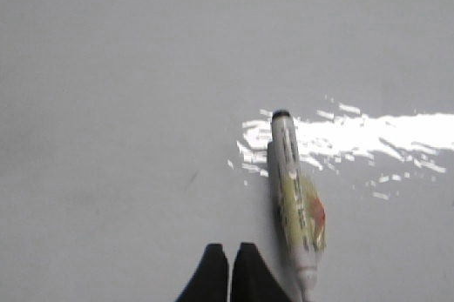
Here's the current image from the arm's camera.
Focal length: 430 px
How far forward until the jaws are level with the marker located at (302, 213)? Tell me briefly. It's 0.137 m.
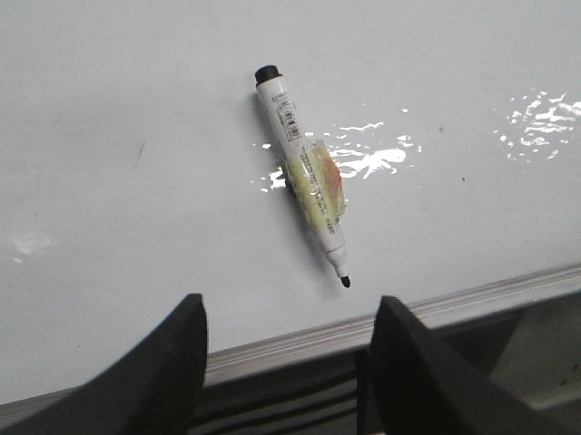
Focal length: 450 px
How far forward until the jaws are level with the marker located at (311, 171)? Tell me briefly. It's 0.139 m.
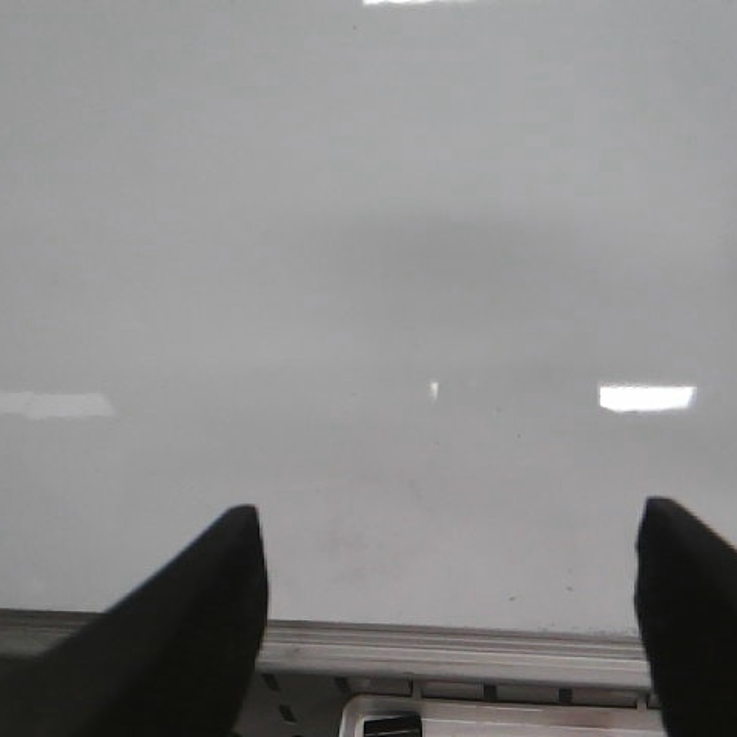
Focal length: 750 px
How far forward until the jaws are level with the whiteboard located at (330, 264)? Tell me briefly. It's 0.185 m.
